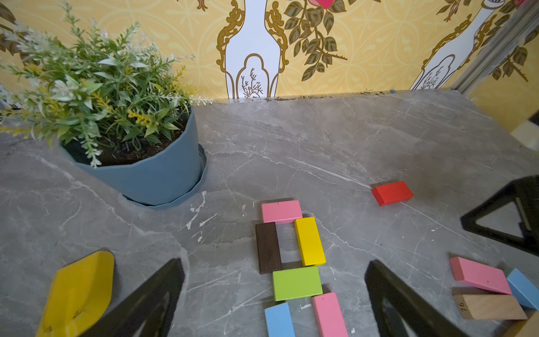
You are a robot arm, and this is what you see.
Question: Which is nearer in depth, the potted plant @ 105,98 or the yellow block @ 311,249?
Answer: The potted plant, I think.

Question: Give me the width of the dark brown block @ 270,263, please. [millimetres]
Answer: Close to 29 mm.

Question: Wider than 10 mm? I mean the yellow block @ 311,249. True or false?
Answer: true

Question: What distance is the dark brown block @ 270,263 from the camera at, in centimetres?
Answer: Approximately 24.6 cm.

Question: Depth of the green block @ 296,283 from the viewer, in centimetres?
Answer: It's about 23.5 cm away.

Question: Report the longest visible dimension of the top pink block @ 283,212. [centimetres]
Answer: I make the top pink block @ 283,212 about 5.9 cm.

